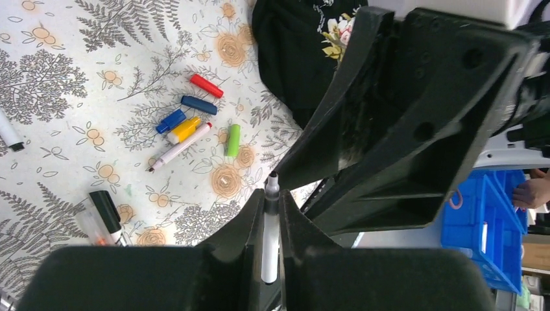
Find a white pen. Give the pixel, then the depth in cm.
(270, 240), 14 centimeters

